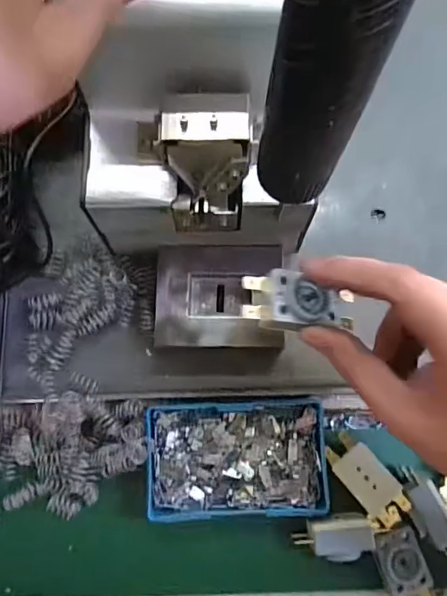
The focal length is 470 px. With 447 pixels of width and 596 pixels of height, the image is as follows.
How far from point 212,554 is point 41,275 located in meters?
0.219

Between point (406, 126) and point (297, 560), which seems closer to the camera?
point (297, 560)

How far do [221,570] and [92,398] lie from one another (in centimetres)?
14.4

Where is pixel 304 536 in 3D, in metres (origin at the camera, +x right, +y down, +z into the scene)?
(0.052, 0.152, 0.299)

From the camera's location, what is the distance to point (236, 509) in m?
0.299

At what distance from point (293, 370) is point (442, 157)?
0.195 meters

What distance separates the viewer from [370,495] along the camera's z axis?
0.298 meters

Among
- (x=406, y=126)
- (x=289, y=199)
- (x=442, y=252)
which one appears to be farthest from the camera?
(x=406, y=126)

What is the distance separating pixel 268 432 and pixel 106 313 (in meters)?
0.134

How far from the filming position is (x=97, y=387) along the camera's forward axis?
0.981 feet

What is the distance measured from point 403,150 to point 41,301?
0.282 m

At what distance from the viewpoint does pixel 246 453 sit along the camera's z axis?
314mm

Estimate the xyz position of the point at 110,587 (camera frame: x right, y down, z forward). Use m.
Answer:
(-0.074, 0.189, 0.306)

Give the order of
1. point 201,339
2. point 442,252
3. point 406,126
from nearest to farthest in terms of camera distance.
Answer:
point 201,339
point 442,252
point 406,126

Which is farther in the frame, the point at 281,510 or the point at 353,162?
the point at 353,162

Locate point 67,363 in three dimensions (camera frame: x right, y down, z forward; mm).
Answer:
(-99, 42, 298)

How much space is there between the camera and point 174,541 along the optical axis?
313 millimetres

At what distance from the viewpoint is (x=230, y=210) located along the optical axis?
0.850 feet

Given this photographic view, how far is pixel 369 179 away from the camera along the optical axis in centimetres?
34.4

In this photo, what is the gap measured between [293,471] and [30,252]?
225mm

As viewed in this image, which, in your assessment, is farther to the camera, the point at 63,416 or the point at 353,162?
the point at 353,162

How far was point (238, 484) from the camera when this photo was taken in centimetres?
30.7

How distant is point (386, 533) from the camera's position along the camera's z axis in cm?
29.6
